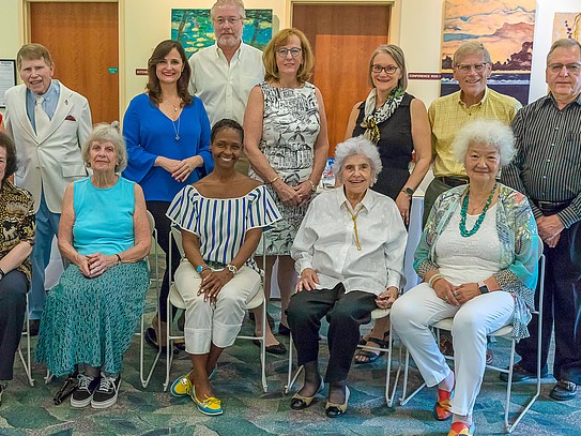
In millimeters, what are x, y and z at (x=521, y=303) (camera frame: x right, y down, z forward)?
(940, 349, 2593)

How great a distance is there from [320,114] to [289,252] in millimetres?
732

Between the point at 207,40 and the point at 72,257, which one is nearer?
the point at 72,257

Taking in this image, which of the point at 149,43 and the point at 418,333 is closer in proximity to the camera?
the point at 418,333

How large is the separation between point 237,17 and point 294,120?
0.66m

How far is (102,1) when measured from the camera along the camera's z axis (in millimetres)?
6239

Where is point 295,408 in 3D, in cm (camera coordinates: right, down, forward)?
(2, 82, 271)

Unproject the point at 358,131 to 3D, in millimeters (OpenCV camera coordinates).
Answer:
(345, -438, 3196)

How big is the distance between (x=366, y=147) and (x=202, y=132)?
0.88 metres

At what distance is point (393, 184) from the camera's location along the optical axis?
3.12 meters

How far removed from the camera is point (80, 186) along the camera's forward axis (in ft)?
9.44

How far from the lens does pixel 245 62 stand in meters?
3.40

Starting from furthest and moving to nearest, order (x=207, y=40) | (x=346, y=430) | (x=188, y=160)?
(x=207, y=40)
(x=188, y=160)
(x=346, y=430)

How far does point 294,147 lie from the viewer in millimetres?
3175

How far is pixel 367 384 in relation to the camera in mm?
3020

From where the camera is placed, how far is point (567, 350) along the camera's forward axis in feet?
9.75

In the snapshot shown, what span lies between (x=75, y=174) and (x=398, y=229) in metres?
1.70

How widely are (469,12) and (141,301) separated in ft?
15.3

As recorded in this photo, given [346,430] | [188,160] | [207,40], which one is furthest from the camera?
[207,40]

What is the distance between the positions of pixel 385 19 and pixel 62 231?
14.7ft

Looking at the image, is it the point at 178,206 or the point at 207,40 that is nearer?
the point at 178,206

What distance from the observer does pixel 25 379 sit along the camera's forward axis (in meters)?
2.92

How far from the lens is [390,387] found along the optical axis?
2984 mm
